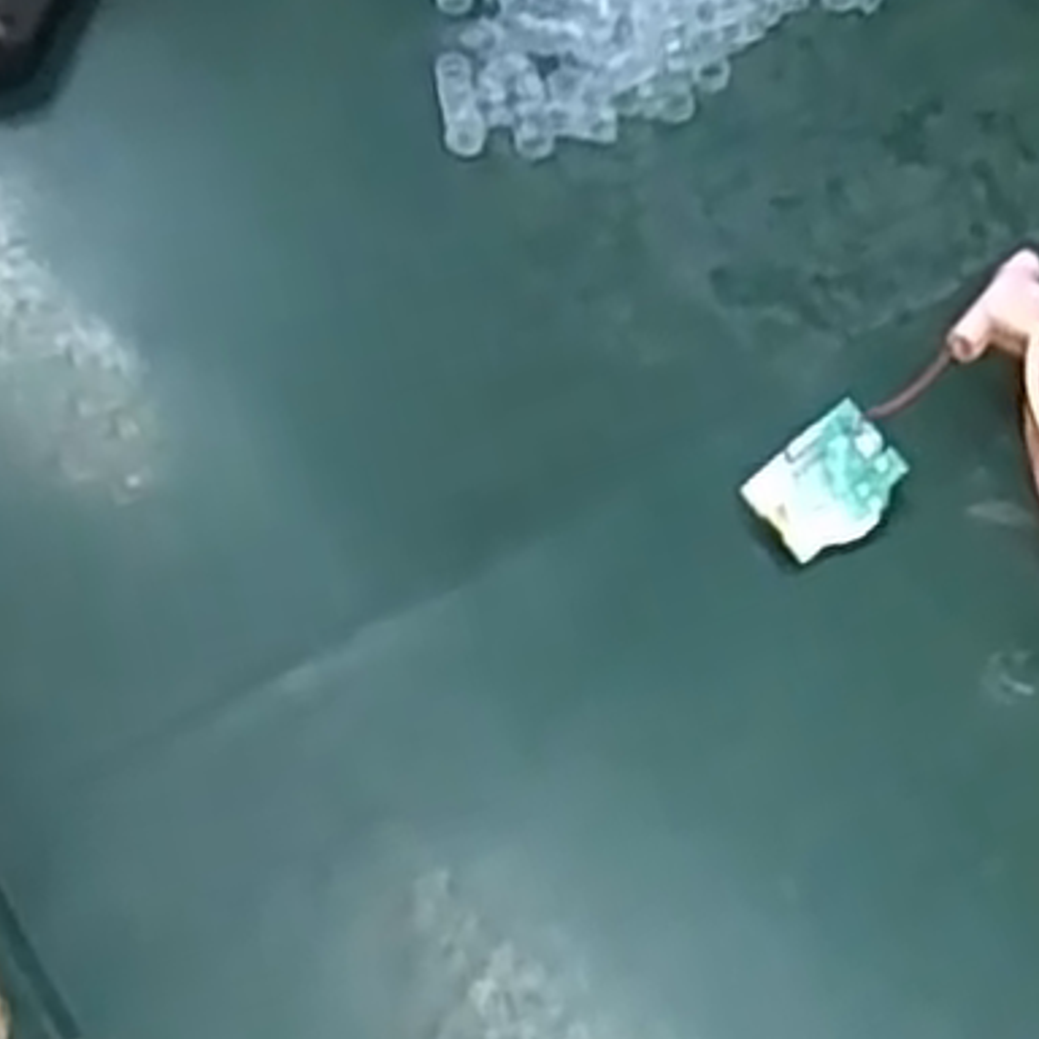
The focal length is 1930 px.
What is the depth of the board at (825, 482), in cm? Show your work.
Edge pixels: (776, 535), (886, 439)
Actual size ≈ 3.0 cm
Size in pixels = √((886 - 776)² + (535 - 439)²) = 146 px
Distance from the camera = focal length × actual size / size in pixels = 1930 × 3.0 / 146 = 39.7 cm
